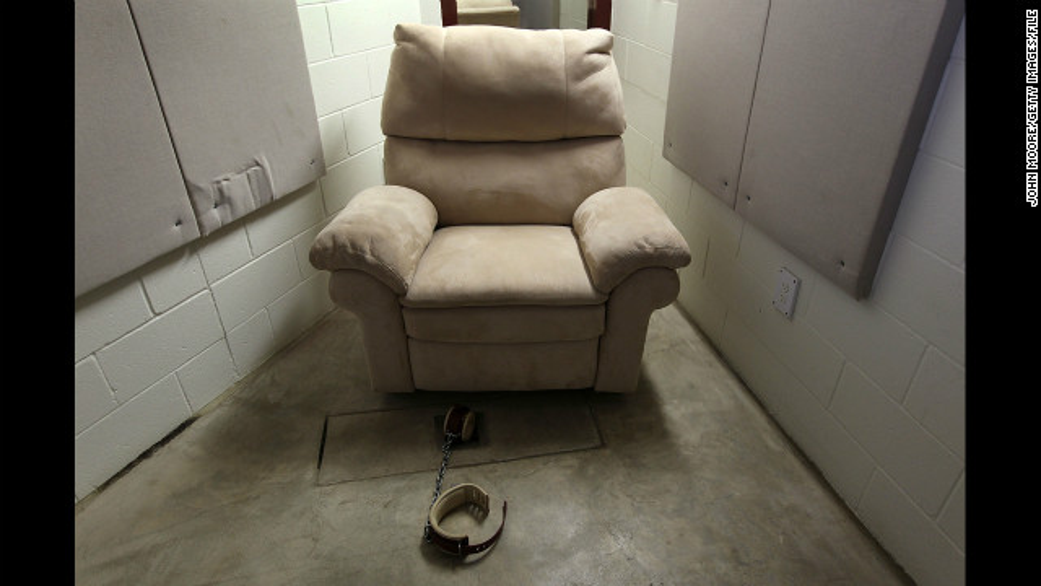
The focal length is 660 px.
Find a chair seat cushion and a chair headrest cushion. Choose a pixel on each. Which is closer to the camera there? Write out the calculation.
Chair seat cushion: pixel (501, 269), depth ~ 168.9 cm
Chair headrest cushion: pixel (501, 83), depth ~ 191.9 cm
Depths: 168.9 < 191.9
Closer: chair seat cushion
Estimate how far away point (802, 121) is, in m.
1.509
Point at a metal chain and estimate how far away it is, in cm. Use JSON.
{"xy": [441, 476], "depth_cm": 162.6}
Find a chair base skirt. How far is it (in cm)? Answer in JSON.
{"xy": [503, 365], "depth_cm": 175.6}
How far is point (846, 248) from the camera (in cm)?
142.6
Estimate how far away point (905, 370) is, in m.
1.368
